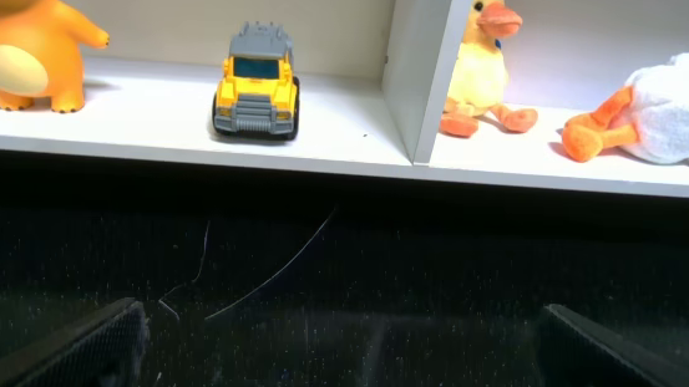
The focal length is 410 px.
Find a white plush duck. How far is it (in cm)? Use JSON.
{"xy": [660, 111], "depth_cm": 30.9}
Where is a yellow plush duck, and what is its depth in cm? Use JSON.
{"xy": [486, 61], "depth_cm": 33.9}
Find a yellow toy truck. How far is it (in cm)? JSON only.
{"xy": [258, 83], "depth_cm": 28.7}
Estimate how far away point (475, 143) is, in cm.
34.9
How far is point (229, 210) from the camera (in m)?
0.39
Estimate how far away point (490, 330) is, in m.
0.30
